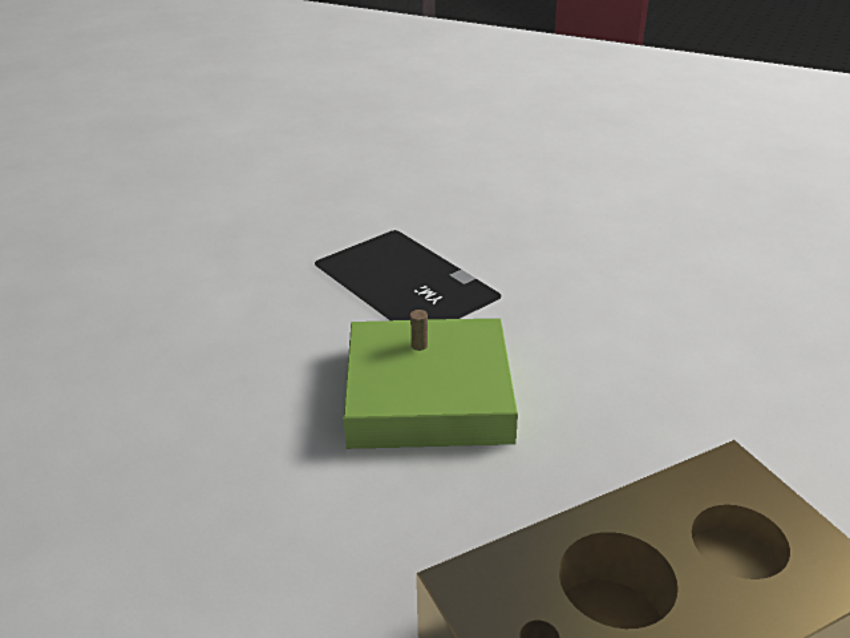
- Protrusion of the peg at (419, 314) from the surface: 1.6 centimetres
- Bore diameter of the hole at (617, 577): 3.3 centimetres
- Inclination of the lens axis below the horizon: 35 degrees
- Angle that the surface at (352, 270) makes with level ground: 0 degrees
